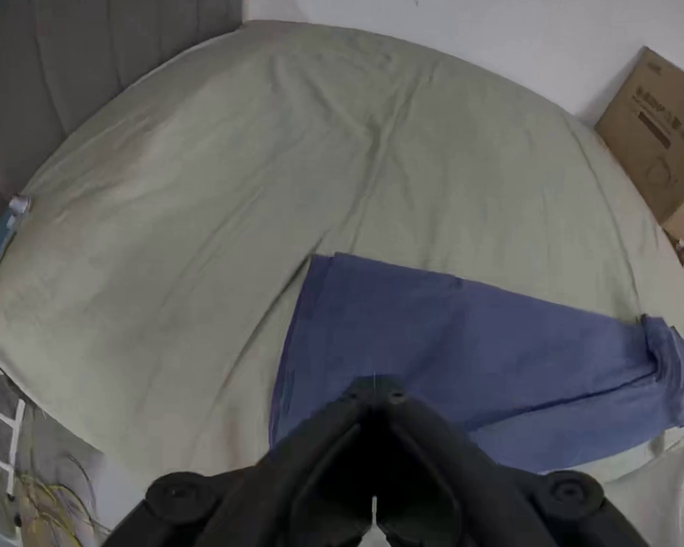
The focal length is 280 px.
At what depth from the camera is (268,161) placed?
12.01 inches

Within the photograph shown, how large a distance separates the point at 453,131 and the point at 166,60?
66.6 cm

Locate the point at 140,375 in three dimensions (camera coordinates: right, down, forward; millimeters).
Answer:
(-153, 76, 173)

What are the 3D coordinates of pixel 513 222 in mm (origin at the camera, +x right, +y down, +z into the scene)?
(219, -65, 318)

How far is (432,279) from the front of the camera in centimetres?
25.3

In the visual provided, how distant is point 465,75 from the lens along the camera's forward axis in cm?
63.4

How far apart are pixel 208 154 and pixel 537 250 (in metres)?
0.422

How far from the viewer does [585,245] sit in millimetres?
327

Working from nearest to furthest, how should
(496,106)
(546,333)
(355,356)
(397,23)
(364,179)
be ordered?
1. (355,356)
2. (546,333)
3. (364,179)
4. (496,106)
5. (397,23)

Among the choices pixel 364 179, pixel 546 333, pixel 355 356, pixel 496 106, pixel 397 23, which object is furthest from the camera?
pixel 397 23

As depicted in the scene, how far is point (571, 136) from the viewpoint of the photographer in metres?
0.591

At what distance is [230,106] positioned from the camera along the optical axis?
362 mm

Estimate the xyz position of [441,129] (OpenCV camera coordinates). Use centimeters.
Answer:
(16.0, -23.8, 40.8)

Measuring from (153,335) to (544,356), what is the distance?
0.347 meters

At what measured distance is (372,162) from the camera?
1.080 ft

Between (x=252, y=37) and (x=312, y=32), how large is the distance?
7.57 inches

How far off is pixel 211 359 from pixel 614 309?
0.481m

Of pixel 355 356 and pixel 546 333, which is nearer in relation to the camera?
pixel 355 356

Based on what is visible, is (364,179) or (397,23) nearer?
(364,179)

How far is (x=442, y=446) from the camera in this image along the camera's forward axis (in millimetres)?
62

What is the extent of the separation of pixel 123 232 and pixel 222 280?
128 mm

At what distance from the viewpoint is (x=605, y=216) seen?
1.291 ft

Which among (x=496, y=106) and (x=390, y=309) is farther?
(x=496, y=106)
